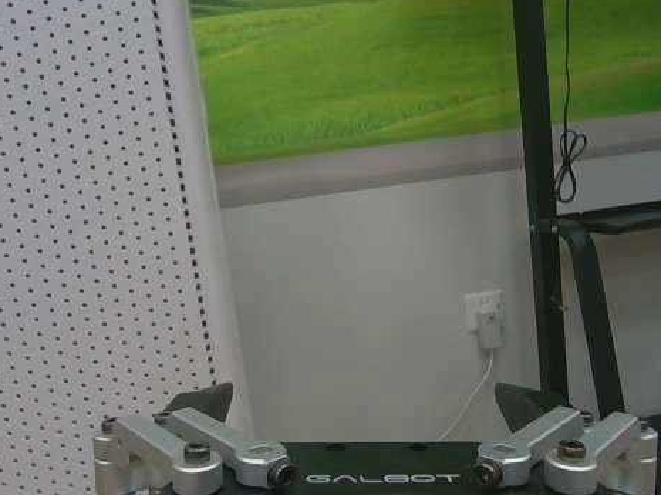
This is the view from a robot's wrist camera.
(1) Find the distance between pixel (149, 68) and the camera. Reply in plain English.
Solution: Pixel (149, 68) lies at roughly 57.9 cm from the camera.
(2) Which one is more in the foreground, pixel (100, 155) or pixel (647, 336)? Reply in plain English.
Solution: Of pixel (100, 155) and pixel (647, 336), the shallower in depth is pixel (100, 155).
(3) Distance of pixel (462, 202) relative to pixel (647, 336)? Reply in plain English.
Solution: The segment joining pixel (647, 336) and pixel (462, 202) has a length of 55.5 cm.
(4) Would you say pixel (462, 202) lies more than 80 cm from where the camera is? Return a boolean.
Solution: true
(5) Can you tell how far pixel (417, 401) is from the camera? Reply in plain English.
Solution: The distance from the camera to pixel (417, 401) is 121.3 cm.
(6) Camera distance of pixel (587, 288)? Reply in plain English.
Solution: The range from the camera to pixel (587, 288) is 94.7 cm.
